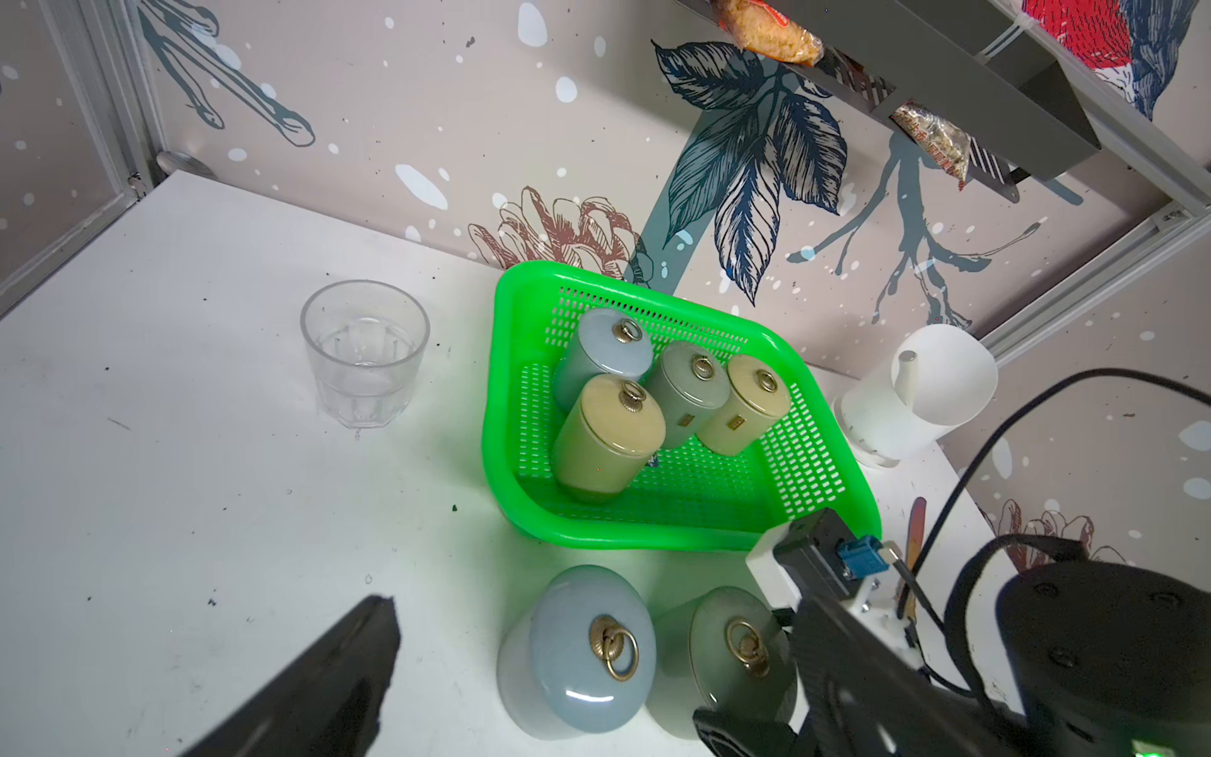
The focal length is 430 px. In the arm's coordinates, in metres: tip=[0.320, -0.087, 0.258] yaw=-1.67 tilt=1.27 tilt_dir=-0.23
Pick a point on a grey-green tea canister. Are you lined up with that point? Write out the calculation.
Grey-green tea canister: at (734, 650)
Where the gripper would land, going straight down: (437, 735)
Error right in the image ~ 0.152 m
Error up in the image ~ 0.035 m
Image right, in the arm's axes = (cos(yaw), sin(yaw)) = (cos(-1.67), sin(-1.67)) = (-0.099, -0.995)
Image up, in the arm's axes = (-sin(yaw), cos(yaw)) = (0.995, -0.099)
Move = error right * image right + error up * image up = 0.152 * (-0.099, -0.995) + 0.035 * (0.995, -0.099) = (0.020, -0.155) m
Target = tip + move = (0.320, -0.087) + (0.020, -0.155) = (0.340, -0.242) m
Length of the move = sqrt(0.020**2 + (-0.155)**2) = 0.156 m
Lined up (within 0.02 m)? 0.156 >= 0.02, so no
